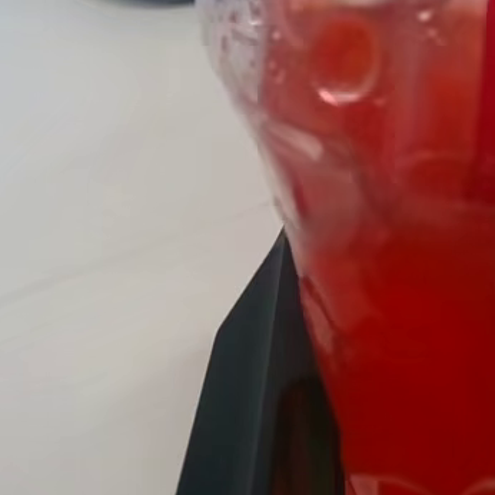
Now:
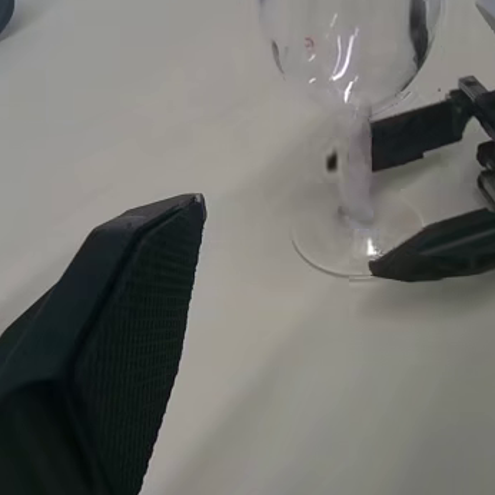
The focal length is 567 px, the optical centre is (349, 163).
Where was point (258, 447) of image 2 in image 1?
out of view
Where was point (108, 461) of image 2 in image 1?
on the gripper
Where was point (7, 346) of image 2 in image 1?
on the gripper
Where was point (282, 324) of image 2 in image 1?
out of view
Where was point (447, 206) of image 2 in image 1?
out of view
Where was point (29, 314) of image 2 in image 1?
on the gripper
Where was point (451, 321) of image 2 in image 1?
out of view
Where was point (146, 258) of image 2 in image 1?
on the gripper
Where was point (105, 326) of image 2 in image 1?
on the gripper
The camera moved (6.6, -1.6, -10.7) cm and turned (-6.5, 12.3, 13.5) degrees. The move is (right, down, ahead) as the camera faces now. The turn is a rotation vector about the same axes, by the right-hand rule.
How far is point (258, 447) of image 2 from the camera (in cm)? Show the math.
Match in image 1: out of view, so can't triangulate
Depth ≈ 21.3 cm
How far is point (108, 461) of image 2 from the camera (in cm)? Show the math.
Match in image 1: it moves with the camera, so can't triangulate
Depth ≈ 6.4 cm
